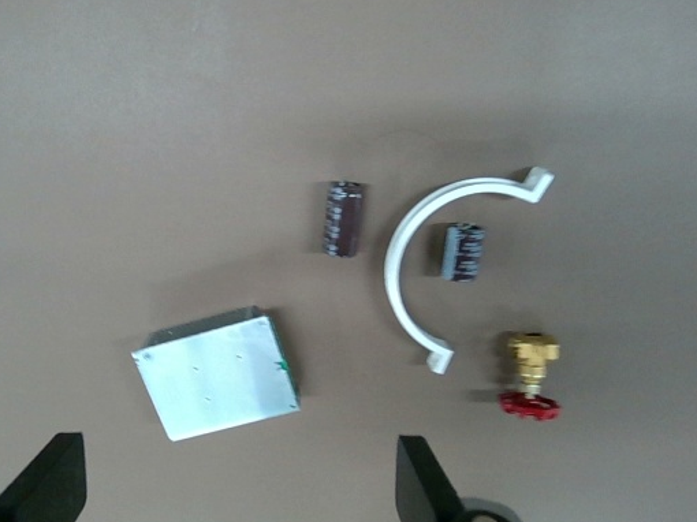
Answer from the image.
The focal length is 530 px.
Input: Which of the curved white plastic strip at pixel 532,189 or the dark electrolytic capacitor at pixel 343,216 could be slid left, as the camera sees it, without getting any closer to the other?
Output: the dark electrolytic capacitor
Input: Is a leftward move in the image the correct choice for getting from the dark electrolytic capacitor at pixel 343,216 to the curved white plastic strip at pixel 532,189?
Output: no
